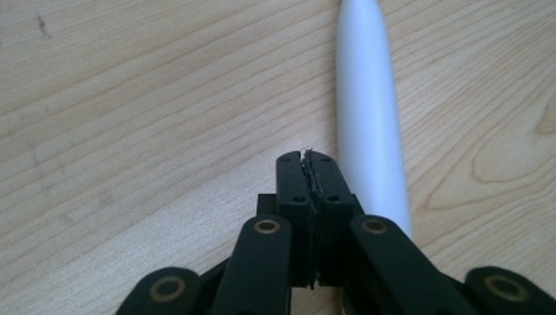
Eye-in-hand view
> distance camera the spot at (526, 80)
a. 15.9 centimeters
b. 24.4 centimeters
a
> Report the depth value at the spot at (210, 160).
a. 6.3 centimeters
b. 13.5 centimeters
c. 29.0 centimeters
b
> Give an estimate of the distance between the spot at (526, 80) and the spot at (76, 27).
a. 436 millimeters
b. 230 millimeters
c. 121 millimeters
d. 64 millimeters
b
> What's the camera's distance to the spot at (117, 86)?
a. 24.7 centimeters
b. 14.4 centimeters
b
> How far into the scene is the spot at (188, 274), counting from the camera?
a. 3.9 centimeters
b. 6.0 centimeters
b
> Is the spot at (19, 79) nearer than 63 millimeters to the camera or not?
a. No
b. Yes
a
